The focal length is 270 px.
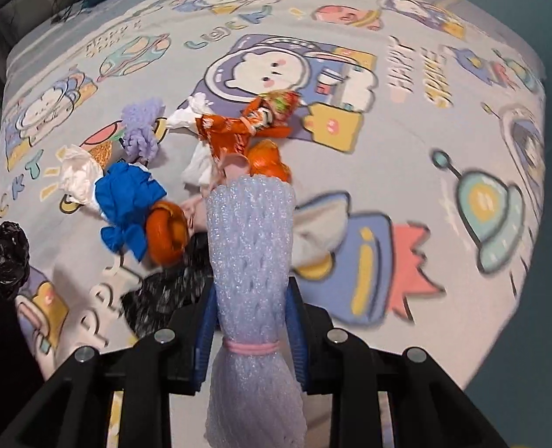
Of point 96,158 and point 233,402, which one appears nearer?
point 233,402

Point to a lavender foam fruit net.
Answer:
(251, 265)

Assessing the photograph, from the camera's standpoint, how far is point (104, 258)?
0.244m

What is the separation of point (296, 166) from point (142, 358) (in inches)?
10.07

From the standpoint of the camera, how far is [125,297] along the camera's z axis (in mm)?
204

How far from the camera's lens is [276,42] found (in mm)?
405

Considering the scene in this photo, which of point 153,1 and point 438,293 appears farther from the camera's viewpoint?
point 153,1

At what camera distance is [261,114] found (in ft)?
0.870

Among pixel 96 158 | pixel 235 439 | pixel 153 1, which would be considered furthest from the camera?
pixel 153 1

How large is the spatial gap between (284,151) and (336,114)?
0.300ft

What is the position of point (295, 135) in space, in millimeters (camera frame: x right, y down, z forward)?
(24, -105, 308)

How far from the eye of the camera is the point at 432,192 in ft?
0.873

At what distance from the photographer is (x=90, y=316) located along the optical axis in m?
0.214

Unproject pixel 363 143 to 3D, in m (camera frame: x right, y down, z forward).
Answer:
(0.105, -0.094, 0.299)

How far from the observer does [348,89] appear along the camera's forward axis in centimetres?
34.0

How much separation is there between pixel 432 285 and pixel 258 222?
0.209 metres

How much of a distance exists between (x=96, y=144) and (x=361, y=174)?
36.6 centimetres

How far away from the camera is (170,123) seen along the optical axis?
30.6cm
